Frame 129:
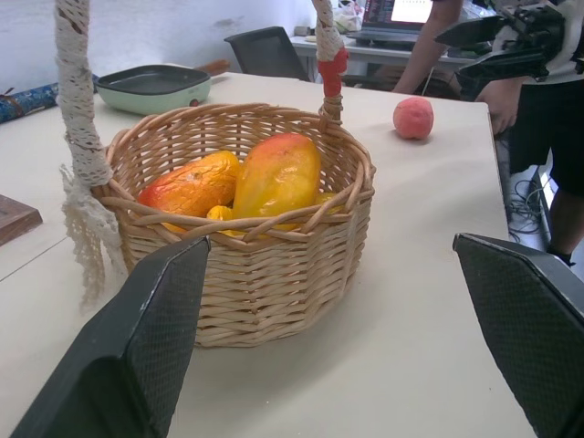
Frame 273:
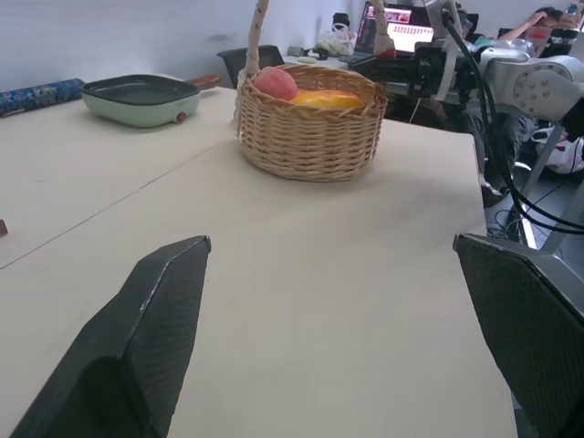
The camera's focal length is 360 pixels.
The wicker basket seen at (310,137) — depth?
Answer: Close to 17.0 inches.
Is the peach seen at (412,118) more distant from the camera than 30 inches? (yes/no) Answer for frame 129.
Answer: No
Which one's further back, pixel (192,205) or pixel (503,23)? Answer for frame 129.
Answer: That would be pixel (503,23).
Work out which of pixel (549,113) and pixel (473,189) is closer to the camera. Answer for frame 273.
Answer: Pixel (549,113), I think.
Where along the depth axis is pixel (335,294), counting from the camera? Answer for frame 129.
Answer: Estimated at 10.1 inches.
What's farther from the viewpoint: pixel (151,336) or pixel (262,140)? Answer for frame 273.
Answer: I'd go with pixel (262,140).
